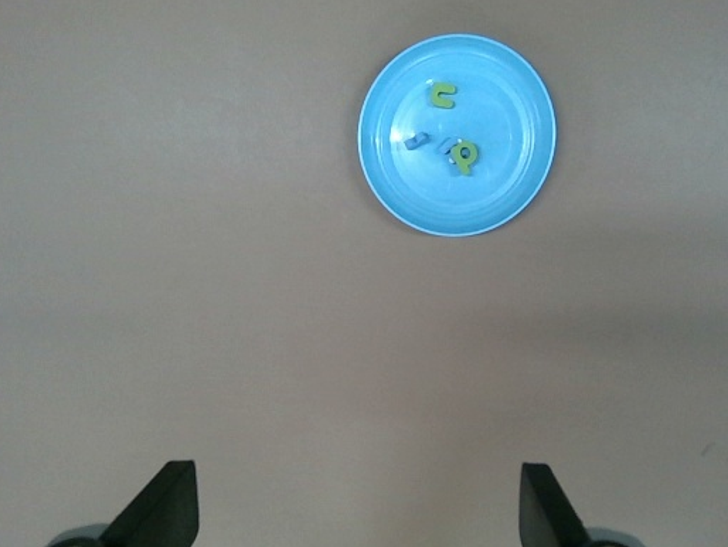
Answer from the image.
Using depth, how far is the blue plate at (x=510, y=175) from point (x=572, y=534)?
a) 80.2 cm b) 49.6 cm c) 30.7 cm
b
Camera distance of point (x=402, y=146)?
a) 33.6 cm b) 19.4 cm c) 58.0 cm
c
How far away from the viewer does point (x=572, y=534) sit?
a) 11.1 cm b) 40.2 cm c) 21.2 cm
a
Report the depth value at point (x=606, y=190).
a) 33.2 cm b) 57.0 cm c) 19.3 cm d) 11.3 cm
b
